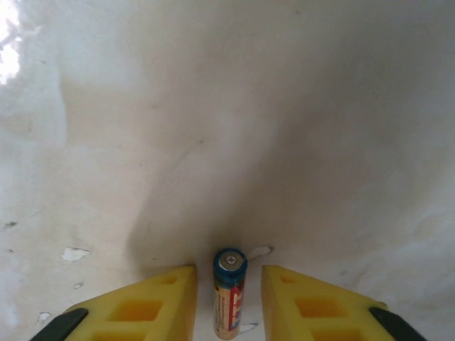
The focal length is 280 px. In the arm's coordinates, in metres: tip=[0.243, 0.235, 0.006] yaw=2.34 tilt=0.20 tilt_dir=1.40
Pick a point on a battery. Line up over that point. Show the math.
Battery: at (229, 261)
Spot straight below the gripper: (229, 279)
Offset right in the picture ≈ -0.001 m
Offset up in the picture ≈ 0.013 m
Picture right, in the arm's axes = (cos(yaw), sin(yaw)) = (cos(2.34), sin(2.34)) = (-0.696, 0.718)
Picture up, in the arm's axes = (-sin(yaw), cos(yaw)) = (-0.718, -0.696)
Move = offset right × picture right + offset up × picture up = -0.001 × (-0.696, 0.718) + 0.013 × (-0.718, -0.696) = (-0.009, -0.010) m
Target = tip + move = (0.243, 0.235) + (-0.009, -0.010) = (0.234, 0.225) m
Length of the move = √((-0.009)² + (-0.010)²) = 0.013 m
Already lined up (within 0.02 m)? 0.013 < 0.02, so yes
